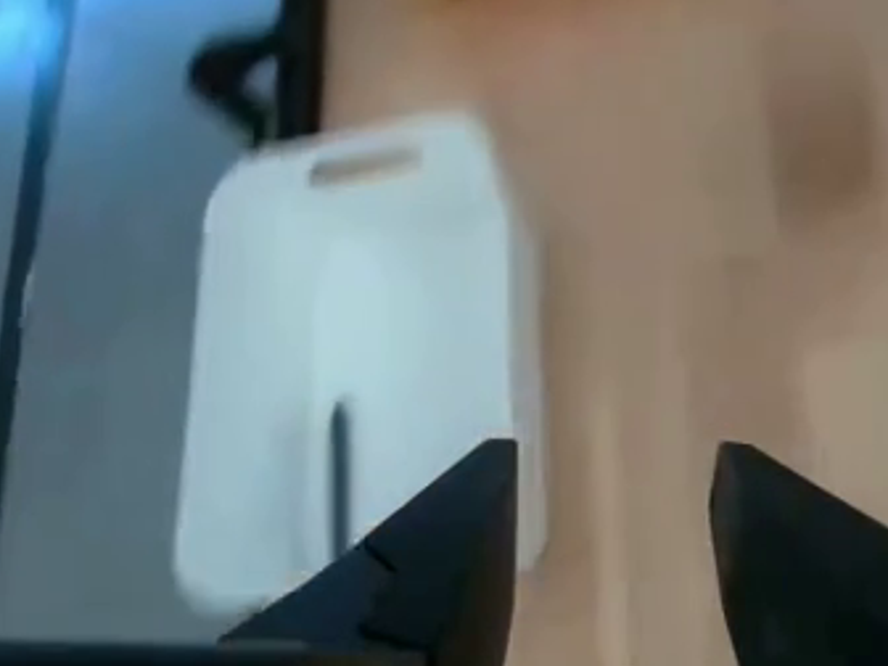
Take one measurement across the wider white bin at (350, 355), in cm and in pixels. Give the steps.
Actual size ~ 14.8 cm
Opposite edges: (190, 371), (536, 356)
Apparent size = sqrt((536 - 190)**2 + (371 - 356)**2) = 346 px
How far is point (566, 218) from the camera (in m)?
0.420
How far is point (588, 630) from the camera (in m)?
0.363
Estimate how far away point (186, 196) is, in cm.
163.7
